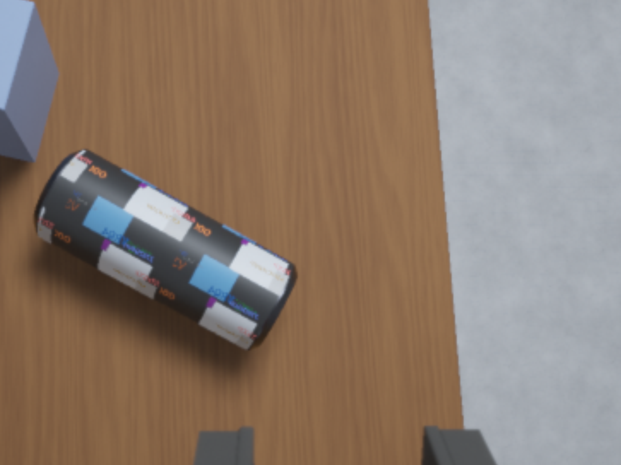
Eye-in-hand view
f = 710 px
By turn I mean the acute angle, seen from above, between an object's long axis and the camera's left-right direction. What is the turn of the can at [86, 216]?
27 degrees.
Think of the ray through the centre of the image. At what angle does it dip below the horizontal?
73 degrees.
